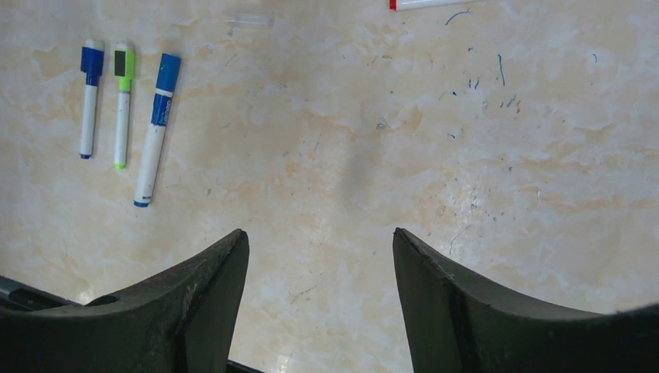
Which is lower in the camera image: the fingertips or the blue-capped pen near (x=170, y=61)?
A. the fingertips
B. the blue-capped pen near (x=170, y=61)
A
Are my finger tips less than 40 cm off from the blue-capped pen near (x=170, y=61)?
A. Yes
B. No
A
